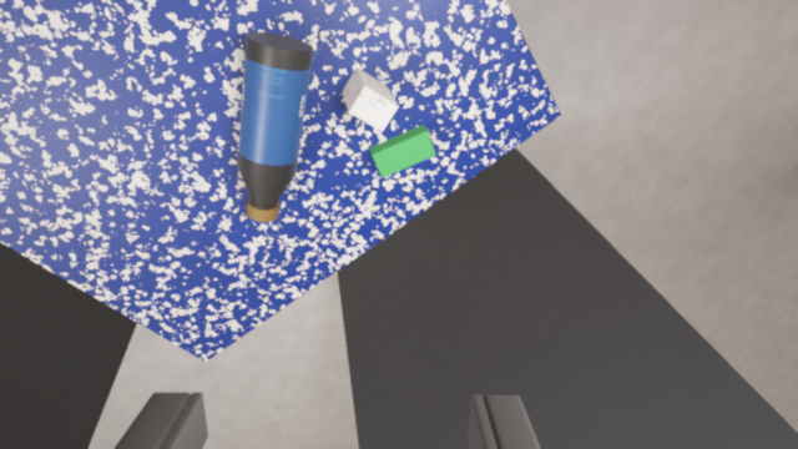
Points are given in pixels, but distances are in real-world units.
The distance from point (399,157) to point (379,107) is 3.2in.
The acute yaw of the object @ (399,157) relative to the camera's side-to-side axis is 20°.
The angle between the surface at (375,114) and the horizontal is 0°.
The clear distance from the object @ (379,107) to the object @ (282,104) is 1.3in.
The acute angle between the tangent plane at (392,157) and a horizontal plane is 0°.
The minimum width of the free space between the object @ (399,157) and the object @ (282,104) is 2.7in.
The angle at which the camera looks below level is 55°.
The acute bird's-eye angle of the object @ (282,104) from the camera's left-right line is 76°.
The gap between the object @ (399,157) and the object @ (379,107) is 1.4in.
